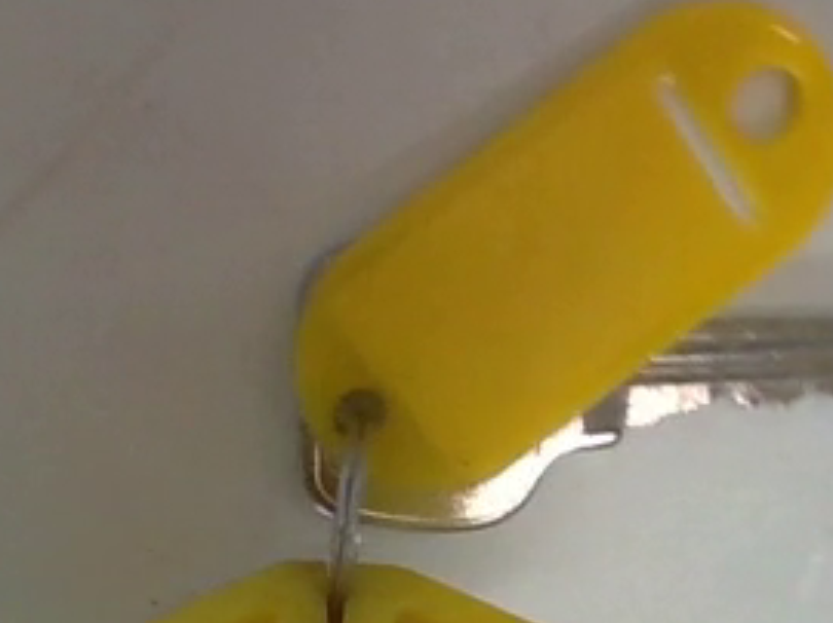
Counting the yellow tag @ x=519, y=288 and the metal key @ x=738, y=359, how many lie further left in the image than the metal key @ x=738, y=359: none or one?
Options: one | none
Answer: one
If the yellow tag @ x=519, y=288 is tapped gently on its right side as the camera sees it, so it shifts a bit, are the metal key @ x=738, y=359 and the yellow tag @ x=519, y=288 further apart or closer together afterwards?
Options: closer together | further apart
Answer: further apart
